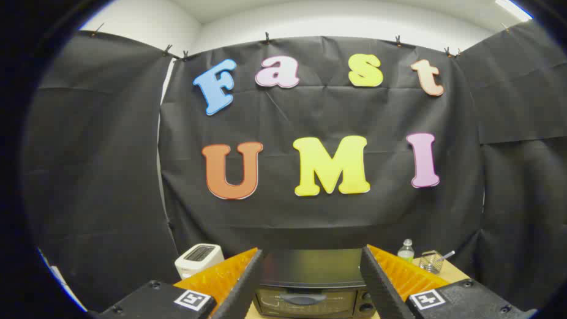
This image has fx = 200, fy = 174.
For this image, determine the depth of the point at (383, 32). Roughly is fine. around 87 centimeters
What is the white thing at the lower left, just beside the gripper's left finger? It is a white toaster.
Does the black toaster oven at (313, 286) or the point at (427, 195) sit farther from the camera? the point at (427, 195)
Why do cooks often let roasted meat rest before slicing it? To help it keep its juices
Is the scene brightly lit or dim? Brightly lit
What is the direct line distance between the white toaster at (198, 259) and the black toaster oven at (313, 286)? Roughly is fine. around 44 centimeters
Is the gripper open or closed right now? The gripper is open, with a wide gap between its two fingers.
